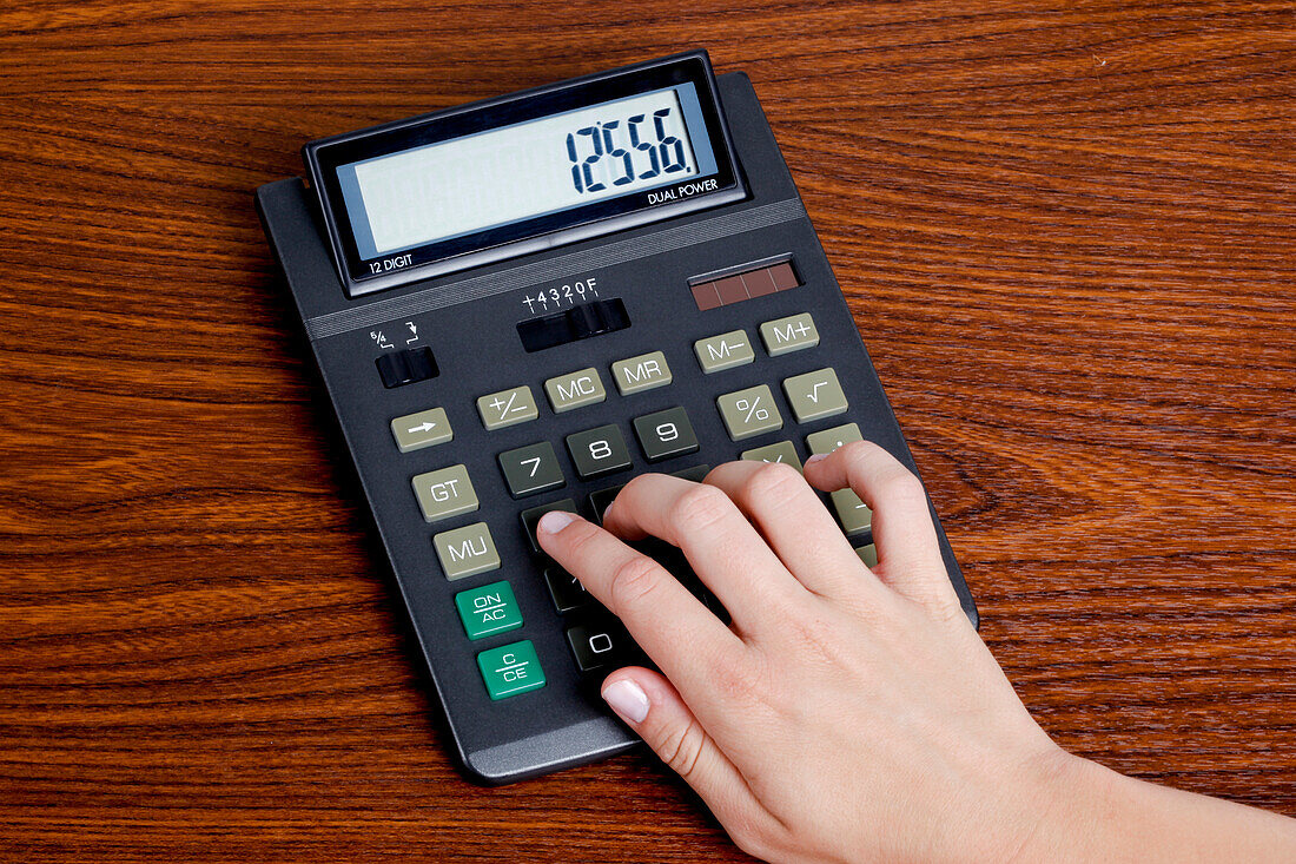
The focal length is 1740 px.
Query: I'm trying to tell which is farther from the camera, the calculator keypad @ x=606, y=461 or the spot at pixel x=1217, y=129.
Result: the spot at pixel x=1217, y=129
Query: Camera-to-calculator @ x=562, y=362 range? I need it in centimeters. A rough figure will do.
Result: ~52 cm
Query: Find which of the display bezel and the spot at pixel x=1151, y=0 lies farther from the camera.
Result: the spot at pixel x=1151, y=0
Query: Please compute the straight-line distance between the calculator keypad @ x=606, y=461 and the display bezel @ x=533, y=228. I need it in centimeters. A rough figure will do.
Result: ~8 cm
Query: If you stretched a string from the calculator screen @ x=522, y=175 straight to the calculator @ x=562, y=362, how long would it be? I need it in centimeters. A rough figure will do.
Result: ~6 cm
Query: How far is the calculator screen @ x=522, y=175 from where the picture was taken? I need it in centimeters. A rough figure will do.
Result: ~53 cm
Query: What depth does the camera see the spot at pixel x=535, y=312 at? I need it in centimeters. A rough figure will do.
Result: ~53 cm
